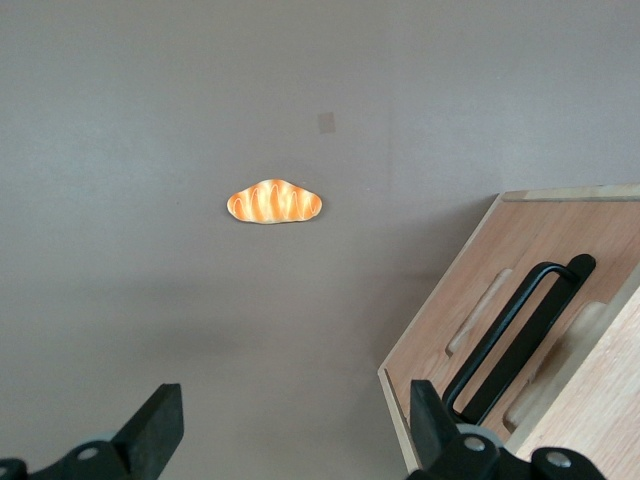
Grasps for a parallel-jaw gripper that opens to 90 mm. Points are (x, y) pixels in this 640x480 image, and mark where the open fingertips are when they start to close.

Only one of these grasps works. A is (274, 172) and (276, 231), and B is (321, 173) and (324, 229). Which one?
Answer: A

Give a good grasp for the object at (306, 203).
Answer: [[275, 173], [276, 229]]

